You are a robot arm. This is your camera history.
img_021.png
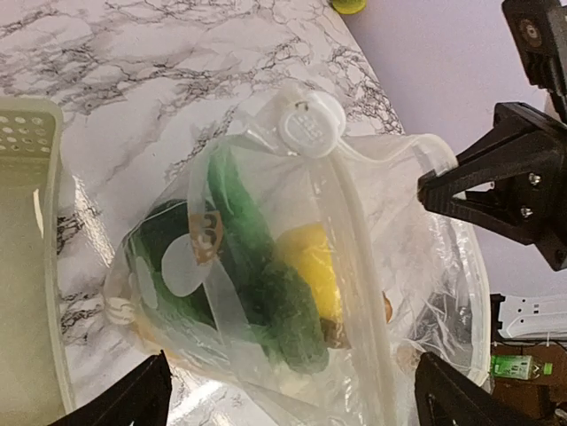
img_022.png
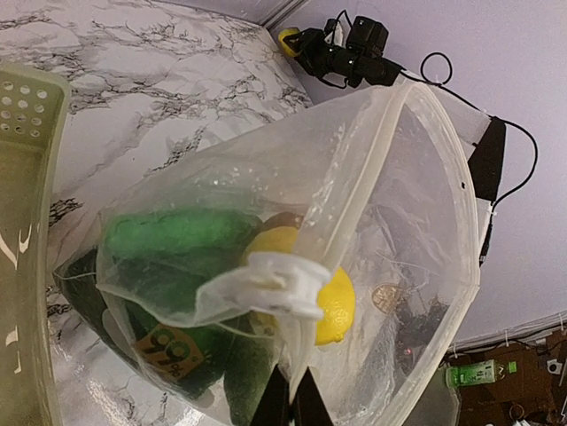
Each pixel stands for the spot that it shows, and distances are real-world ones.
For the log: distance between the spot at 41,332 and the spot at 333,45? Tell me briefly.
About 623 millimetres, straight-line.

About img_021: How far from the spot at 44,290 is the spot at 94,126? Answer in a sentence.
They're about 159 millimetres apart.

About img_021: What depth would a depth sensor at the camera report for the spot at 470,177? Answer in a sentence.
It's roughly 124 millimetres from the lens.

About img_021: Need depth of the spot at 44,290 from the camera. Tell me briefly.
Around 191 millimetres.

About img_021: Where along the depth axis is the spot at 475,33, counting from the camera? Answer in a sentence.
The spot at 475,33 sits about 408 millimetres away.

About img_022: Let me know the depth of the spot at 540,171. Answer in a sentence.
Its depth is about 482 millimetres.

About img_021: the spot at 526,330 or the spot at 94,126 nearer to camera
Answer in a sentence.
The spot at 94,126 sits closer.

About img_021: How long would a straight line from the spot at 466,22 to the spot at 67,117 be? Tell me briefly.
635 millimetres

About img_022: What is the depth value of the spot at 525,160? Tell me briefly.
494 millimetres, roughly.

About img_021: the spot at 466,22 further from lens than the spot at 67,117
yes

